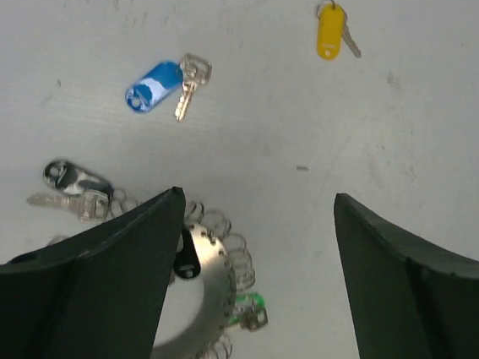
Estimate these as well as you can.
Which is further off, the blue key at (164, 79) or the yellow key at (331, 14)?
The more distant is the yellow key.
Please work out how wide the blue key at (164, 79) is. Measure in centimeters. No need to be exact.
Roughly 2 cm.
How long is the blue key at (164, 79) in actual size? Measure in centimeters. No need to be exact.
Estimated 5 cm.
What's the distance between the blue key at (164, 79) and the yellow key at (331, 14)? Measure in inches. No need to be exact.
Roughly 6 in.
